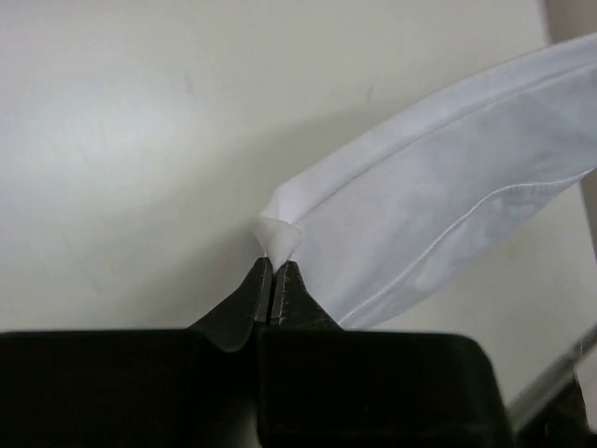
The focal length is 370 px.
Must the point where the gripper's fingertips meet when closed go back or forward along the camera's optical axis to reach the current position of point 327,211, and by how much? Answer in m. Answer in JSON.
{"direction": "forward", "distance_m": 0.046}

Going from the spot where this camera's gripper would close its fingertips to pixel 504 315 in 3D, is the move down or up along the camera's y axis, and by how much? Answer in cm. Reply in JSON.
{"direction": "down", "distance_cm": 10.9}

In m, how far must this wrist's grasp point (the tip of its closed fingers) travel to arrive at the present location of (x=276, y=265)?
0.015

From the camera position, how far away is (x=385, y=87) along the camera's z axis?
0.425 metres

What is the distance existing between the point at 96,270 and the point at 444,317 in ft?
1.327

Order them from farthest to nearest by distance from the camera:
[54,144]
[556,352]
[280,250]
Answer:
[556,352] > [54,144] > [280,250]

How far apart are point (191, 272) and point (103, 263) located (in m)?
0.072

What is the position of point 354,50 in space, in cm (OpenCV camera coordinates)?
(7.1, -19.7, 40.5)

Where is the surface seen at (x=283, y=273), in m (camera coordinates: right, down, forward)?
(-0.003, 0.016, 0.126)

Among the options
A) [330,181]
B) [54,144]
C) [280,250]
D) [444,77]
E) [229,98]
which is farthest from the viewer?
[444,77]

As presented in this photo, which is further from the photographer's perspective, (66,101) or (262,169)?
(262,169)

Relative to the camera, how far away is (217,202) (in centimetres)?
33.8

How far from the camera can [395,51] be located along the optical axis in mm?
432

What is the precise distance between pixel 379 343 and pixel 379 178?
0.179 metres

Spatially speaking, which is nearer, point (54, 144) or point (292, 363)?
point (292, 363)

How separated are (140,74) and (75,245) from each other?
15.1 cm

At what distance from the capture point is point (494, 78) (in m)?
0.215

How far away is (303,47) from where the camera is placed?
0.377m

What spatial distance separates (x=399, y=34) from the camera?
435 mm

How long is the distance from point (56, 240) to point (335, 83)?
11.98 inches

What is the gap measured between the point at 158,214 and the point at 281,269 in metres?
0.215

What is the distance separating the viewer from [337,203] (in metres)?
0.197

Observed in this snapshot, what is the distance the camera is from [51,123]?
0.279m

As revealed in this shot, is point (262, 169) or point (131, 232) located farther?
point (262, 169)

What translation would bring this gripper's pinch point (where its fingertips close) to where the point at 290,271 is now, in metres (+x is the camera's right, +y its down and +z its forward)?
(0.005, -0.002, -0.021)

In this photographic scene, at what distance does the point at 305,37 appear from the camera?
37.7cm

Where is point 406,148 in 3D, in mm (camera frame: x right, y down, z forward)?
(65, -45, 207)
